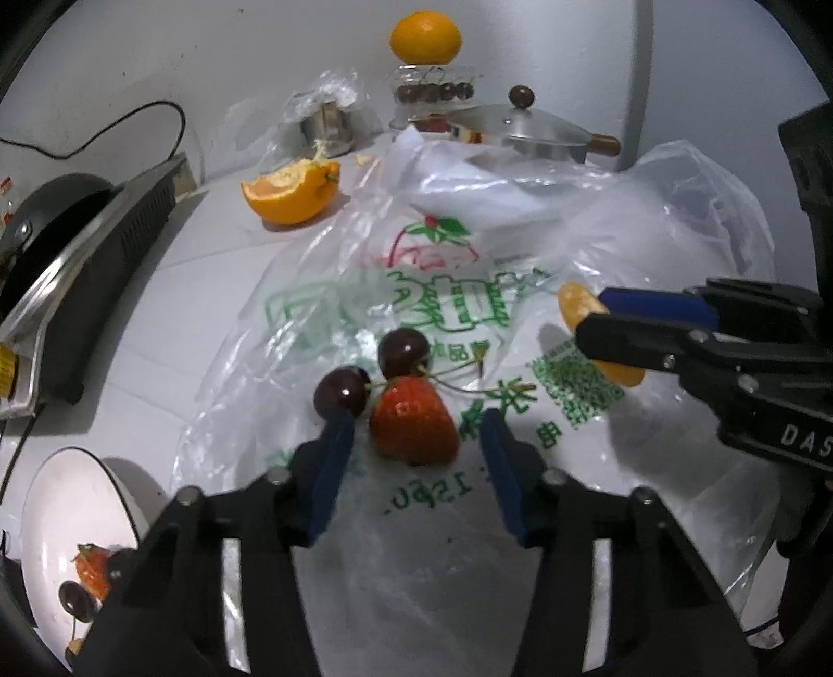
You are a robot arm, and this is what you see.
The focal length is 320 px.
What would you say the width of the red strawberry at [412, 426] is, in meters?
0.034 m
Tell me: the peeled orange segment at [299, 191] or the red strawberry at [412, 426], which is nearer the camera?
The red strawberry
